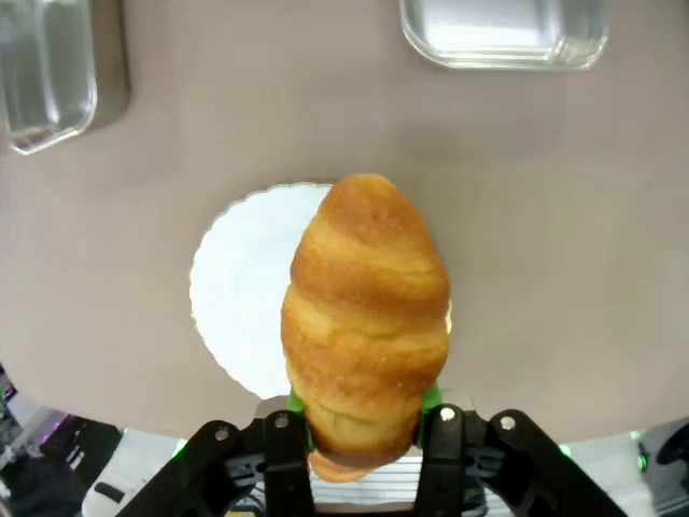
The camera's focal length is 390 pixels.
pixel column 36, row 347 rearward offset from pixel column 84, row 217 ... 0.104 meters
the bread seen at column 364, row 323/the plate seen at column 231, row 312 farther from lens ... the plate
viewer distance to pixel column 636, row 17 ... 0.188 meters
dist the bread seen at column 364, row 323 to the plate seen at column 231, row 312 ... 0.260 meters
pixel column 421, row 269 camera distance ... 0.097 meters
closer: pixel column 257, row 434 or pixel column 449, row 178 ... pixel column 257, row 434
